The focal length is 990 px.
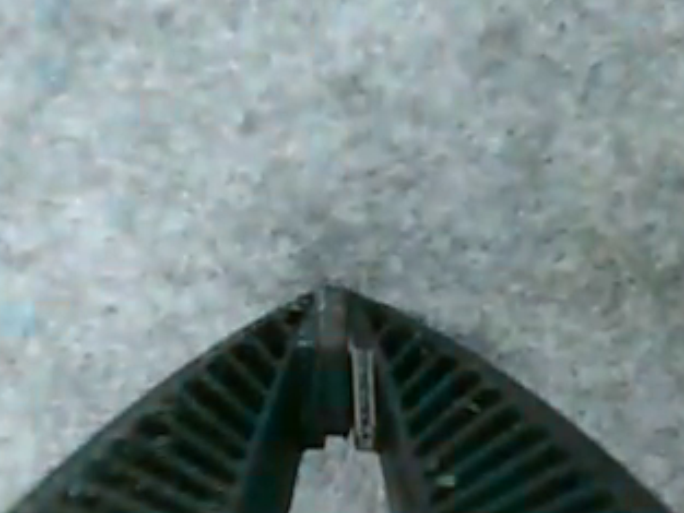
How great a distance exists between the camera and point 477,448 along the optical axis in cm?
9.8

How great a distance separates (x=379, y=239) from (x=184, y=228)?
0.074ft

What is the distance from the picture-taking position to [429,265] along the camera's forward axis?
0.12 m

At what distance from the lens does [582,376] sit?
0.404 ft

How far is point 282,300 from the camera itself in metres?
0.12

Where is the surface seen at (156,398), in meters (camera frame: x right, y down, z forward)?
(-0.019, 0.014, 0.104)

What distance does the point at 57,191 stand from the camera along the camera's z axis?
0.12m

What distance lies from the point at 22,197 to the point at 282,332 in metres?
0.03

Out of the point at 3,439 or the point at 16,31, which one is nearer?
the point at 16,31

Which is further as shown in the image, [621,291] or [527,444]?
[621,291]

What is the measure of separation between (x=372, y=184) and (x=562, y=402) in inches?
1.47

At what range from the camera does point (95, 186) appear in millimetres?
114

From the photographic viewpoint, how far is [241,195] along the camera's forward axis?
11.4 centimetres

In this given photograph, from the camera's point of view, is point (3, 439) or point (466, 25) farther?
point (3, 439)

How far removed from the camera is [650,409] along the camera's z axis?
0.12 meters

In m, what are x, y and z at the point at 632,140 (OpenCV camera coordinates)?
(0.033, -0.013, 0.111)

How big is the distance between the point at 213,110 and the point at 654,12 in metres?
0.05

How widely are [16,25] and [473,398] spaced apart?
62mm

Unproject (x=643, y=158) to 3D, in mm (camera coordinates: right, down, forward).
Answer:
(34, -11, 111)

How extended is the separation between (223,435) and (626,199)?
0.05 metres

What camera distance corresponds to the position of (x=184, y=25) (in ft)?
0.35
